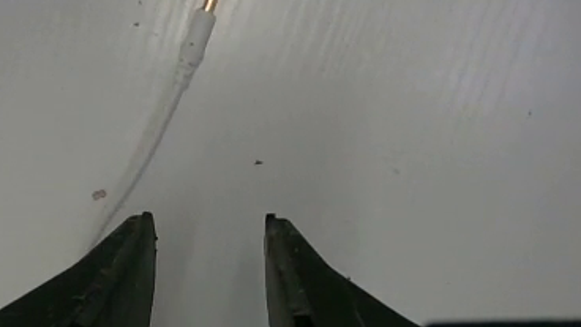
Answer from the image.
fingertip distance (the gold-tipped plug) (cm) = 7.6
